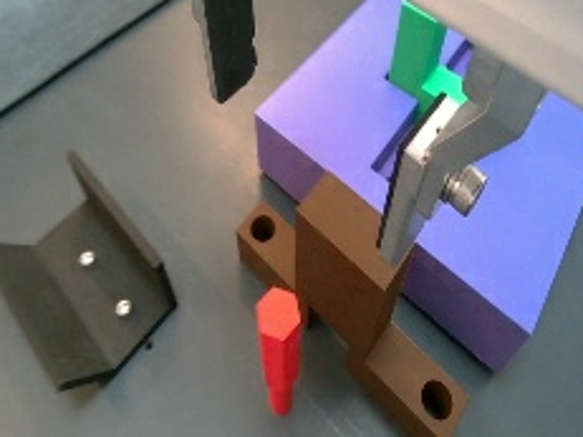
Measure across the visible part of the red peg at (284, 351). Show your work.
Real size ≈ 2.0 cm
Endpoints: (261, 351), (299, 351)
Size in the image = 299 - 261 = 38 px
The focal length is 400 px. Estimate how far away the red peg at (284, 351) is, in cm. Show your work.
Distance = focal length · real size / size in the image = 400 · 2.0 / 38 = 21.1 cm
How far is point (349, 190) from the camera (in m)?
0.226
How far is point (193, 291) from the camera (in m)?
0.313
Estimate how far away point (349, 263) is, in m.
0.209
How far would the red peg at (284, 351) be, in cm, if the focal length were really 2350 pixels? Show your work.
Distance = focal length · real size / size in the image = 2350 · 2.0 / 38 = 123.7 cm
